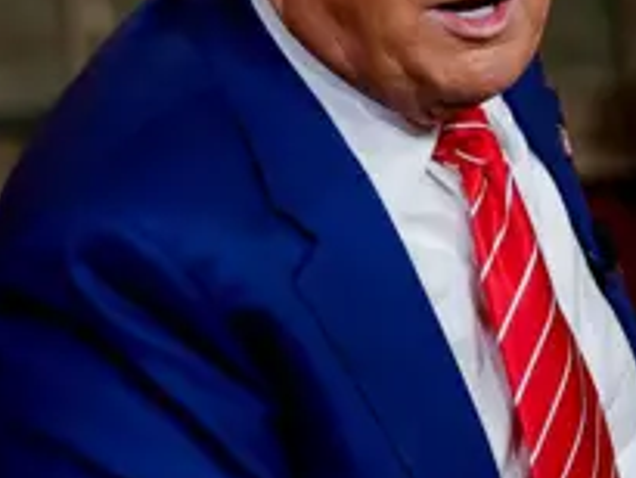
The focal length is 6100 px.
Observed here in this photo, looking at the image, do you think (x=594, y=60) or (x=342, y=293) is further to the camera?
(x=594, y=60)

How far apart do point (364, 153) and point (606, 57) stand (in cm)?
538

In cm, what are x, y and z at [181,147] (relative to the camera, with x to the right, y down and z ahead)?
(-7, -5, 326)

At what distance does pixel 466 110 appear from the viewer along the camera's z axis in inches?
137

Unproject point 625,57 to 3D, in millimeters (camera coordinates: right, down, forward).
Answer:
(444, -263, 8812)

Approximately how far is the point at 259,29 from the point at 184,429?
0.33m

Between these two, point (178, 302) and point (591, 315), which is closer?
point (178, 302)

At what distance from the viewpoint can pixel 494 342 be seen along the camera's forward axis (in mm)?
3438

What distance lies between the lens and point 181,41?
338cm

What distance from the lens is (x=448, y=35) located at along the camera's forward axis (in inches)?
132

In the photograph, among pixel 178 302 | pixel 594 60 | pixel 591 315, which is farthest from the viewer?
pixel 594 60

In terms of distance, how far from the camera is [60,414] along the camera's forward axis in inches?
123

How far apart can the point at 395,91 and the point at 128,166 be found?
215 mm

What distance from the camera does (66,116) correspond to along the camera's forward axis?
332 centimetres

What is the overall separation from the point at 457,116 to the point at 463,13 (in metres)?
0.14

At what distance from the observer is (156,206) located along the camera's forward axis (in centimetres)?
319

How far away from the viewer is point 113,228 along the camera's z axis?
3.17 metres

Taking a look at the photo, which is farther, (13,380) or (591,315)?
(591,315)

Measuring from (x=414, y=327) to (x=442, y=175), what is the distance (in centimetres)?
23

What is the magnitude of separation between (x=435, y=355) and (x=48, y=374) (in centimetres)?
24

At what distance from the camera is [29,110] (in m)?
7.78

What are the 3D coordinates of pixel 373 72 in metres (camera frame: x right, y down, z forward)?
(0.03, -0.09, 3.37)

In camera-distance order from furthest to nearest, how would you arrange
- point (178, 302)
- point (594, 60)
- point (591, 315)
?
point (594, 60), point (591, 315), point (178, 302)
